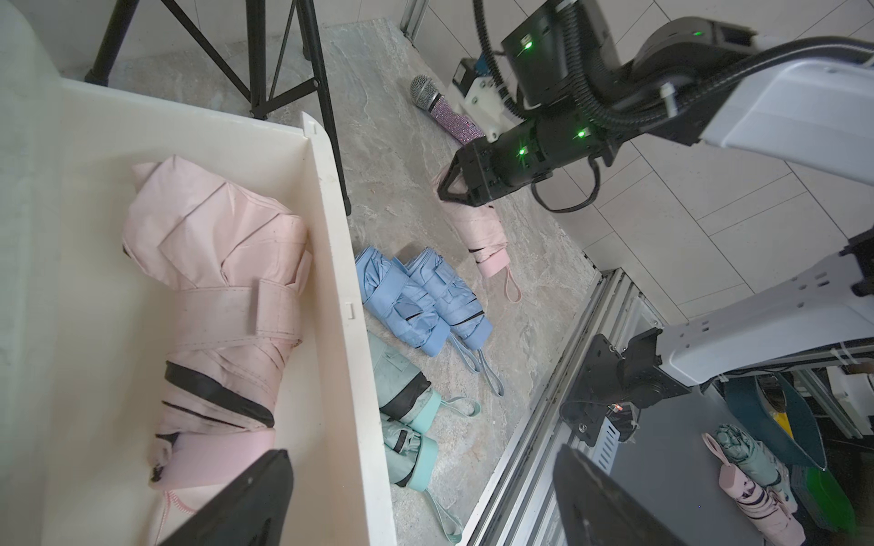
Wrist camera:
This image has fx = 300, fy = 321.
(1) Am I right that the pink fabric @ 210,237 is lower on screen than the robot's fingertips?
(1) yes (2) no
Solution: (2) no
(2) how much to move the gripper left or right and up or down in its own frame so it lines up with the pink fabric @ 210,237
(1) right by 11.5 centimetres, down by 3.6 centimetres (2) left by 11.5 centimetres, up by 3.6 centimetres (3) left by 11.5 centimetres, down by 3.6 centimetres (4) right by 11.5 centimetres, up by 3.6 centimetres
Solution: (2) left by 11.5 centimetres, up by 3.6 centimetres
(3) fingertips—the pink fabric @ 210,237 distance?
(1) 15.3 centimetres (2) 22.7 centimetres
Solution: (1) 15.3 centimetres
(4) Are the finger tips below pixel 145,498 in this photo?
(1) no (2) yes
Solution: (1) no
